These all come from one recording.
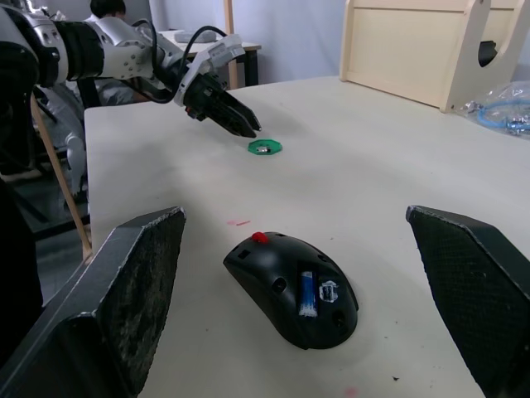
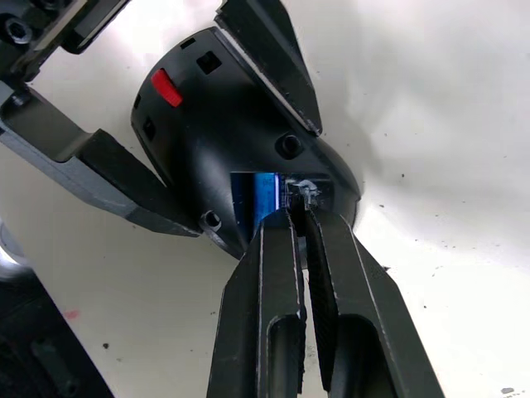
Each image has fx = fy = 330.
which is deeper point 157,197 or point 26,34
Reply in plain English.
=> Point 157,197 is the more distant one.
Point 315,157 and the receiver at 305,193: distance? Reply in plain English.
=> Best guess: 13 millimeters.
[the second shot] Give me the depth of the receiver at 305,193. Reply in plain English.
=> It's roughly 117 millimeters from the lens.
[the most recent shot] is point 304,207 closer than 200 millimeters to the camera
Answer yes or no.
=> Yes
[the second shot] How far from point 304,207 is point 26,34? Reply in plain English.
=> I'd say 95 millimeters.
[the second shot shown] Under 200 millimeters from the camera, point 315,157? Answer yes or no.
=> Yes
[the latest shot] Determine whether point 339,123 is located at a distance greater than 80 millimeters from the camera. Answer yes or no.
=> Yes
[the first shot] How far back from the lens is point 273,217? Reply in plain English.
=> Approximately 319 millimeters.
